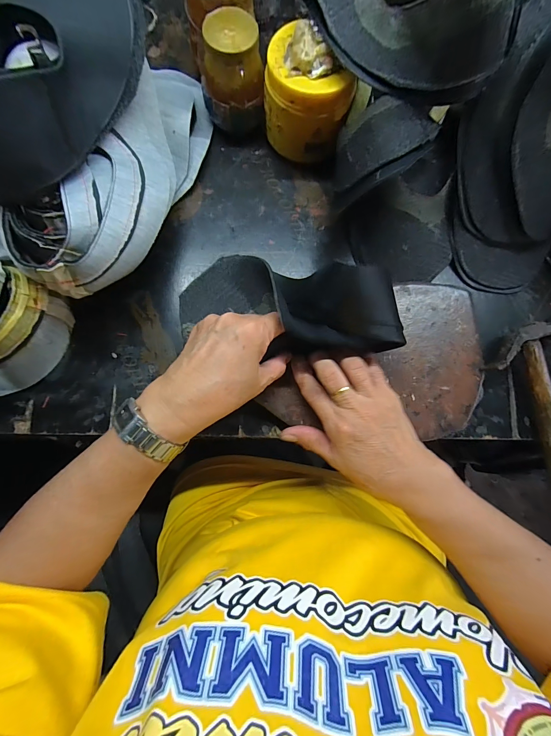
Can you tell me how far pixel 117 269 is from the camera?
288 millimetres

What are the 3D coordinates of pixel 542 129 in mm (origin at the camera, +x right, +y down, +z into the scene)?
(249, -223, 296)

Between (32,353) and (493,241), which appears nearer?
(32,353)

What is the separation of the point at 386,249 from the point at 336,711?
381mm

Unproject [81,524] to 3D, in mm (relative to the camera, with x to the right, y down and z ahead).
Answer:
(-144, 116, 236)

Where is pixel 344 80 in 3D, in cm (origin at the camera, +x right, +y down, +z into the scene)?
(6.7, -27.8, 30.8)

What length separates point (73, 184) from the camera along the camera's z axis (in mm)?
261

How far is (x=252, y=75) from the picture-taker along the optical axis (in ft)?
1.084

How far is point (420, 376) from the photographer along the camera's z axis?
34.0 cm

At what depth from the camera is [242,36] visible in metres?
0.302

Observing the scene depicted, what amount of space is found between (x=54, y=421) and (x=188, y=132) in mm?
346

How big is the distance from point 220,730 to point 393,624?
11.5 centimetres

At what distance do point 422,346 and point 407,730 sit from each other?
0.962ft

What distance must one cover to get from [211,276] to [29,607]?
12.01 inches

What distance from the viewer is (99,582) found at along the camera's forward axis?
488mm

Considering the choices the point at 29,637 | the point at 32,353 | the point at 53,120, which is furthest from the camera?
the point at 32,353

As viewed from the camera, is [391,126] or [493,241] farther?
[493,241]

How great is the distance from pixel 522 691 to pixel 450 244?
38.4 centimetres

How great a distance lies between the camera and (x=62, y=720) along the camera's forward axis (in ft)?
0.561

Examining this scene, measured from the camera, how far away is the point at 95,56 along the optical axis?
0.258 meters

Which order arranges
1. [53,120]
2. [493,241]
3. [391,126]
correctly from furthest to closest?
[493,241] > [391,126] > [53,120]

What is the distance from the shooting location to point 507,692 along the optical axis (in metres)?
0.169

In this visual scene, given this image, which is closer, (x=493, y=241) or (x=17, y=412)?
(x=17, y=412)
